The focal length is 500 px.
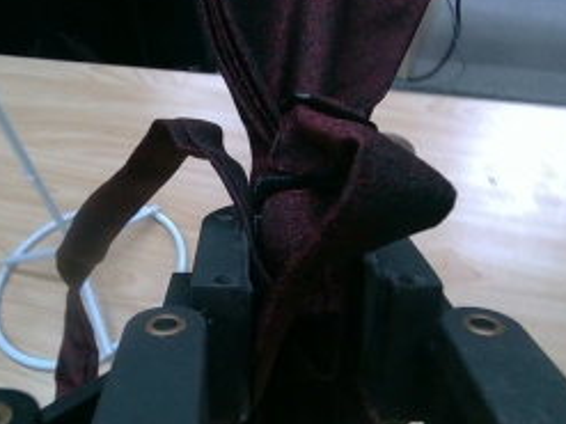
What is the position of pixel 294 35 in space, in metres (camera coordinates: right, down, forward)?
(0.002, -0.033, 0.095)

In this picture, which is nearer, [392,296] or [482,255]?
[392,296]

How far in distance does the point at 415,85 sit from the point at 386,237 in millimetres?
1546

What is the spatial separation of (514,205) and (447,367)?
0.299 metres

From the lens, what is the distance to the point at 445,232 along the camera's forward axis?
0.327 meters

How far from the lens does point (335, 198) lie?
0.291ft

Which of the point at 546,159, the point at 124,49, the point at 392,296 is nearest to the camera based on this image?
the point at 392,296

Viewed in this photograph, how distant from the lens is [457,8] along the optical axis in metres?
1.440

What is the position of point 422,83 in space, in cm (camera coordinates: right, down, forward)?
(41.8, -38.5, 152.8)

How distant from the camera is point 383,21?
99 millimetres

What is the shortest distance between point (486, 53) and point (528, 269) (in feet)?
4.499

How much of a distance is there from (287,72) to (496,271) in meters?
0.251

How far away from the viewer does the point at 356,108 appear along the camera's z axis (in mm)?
97

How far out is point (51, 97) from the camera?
0.504 meters

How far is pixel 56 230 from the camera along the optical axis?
1.202 ft

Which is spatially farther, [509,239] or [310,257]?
[509,239]

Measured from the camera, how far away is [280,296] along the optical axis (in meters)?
0.082
